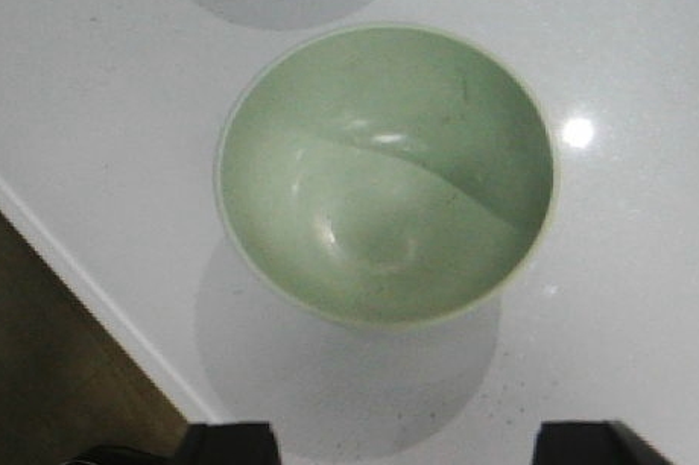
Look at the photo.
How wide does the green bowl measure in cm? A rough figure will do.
12 centimeters
